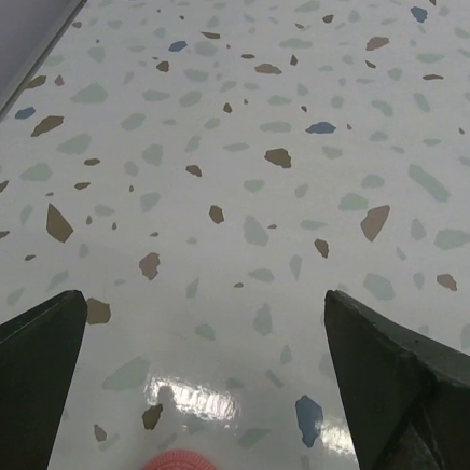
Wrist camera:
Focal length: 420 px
How far is it from the fingertips to the pink round cookie? (Unit: mm)
Answer: 88 millimetres
